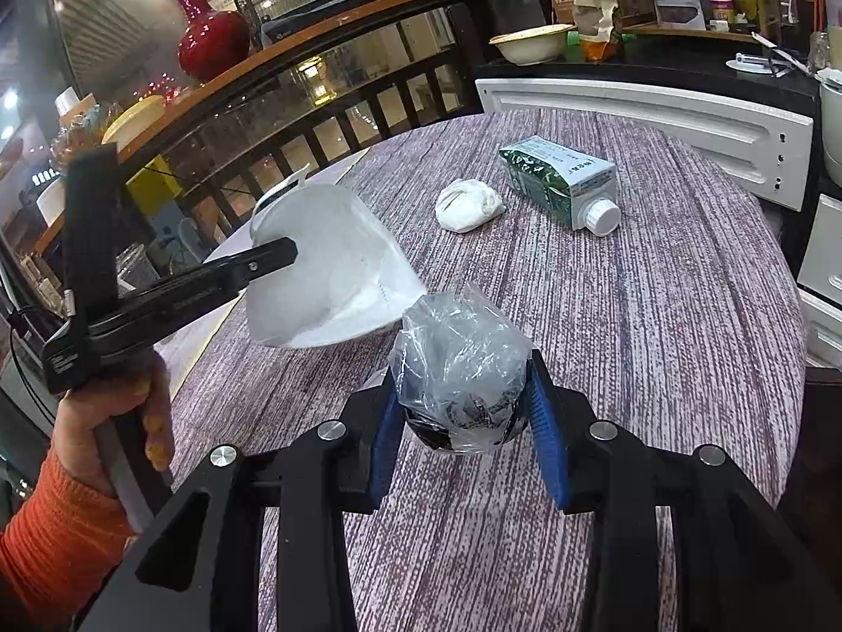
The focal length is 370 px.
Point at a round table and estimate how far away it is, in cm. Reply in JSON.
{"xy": [679, 333], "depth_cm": 18.9}
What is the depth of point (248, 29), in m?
0.756
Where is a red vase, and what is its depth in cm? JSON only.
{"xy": [207, 36], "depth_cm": 67.0}
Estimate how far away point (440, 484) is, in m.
0.168
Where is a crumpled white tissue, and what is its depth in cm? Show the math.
Location: (468, 205)
Edges: (436, 220), (493, 189)
Apparent size = sqrt((493 - 436)^2 + (220 - 189)^2) = 65 px
Physical size: about 6.1 cm
Depth = focal length * physical size / apparent size = 370 * 6.1 / 65 = 34.7 cm
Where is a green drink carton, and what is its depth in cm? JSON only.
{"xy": [559, 180], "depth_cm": 26.1}
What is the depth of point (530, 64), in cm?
70.8
